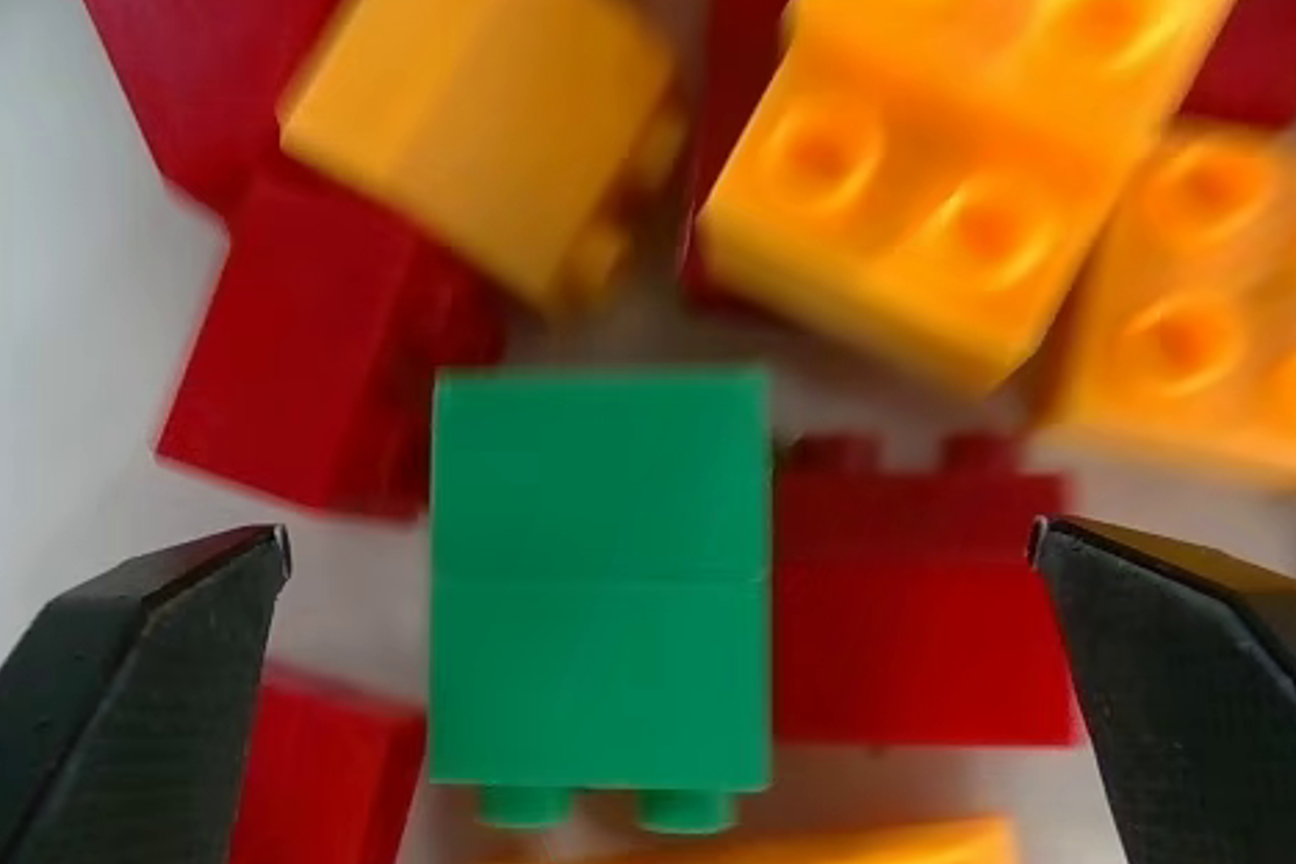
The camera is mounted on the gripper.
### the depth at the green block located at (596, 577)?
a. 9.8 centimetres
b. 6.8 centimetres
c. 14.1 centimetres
a. 9.8 centimetres

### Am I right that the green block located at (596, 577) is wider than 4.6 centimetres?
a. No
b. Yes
a. No

